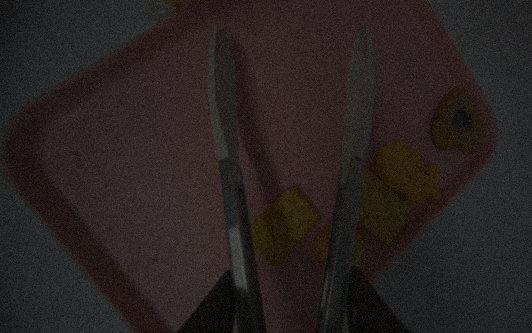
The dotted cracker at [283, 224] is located 0.073 m from the end effector's fingertips.
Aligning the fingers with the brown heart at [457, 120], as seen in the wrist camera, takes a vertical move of 0.043 m up.
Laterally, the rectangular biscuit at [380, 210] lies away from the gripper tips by 0.094 m right.
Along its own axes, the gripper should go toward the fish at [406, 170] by 0.121 m right and 0.009 m up.
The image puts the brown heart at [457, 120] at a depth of 0.208 m.
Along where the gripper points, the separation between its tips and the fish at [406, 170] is 0.100 m.
